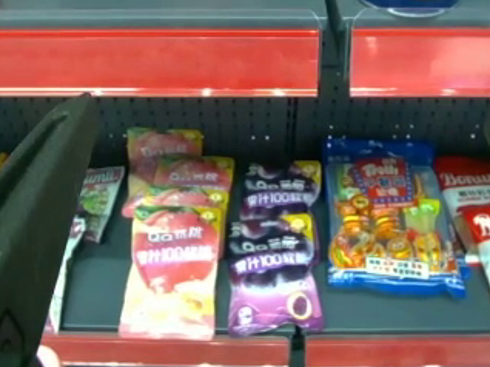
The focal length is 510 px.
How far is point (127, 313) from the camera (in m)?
0.581
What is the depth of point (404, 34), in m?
0.295
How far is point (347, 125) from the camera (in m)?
0.746
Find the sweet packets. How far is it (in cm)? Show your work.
Pixel: (273, 252)
Edges: (230, 250), (316, 248)
Size in pixels = √((316 - 230)² + (250 - 248)²) = 86 px
Physical size ≈ 10.7 cm
Depth = focal length · physical size / size in pixels = 510 · 10.7 / 86 = 63.5 cm
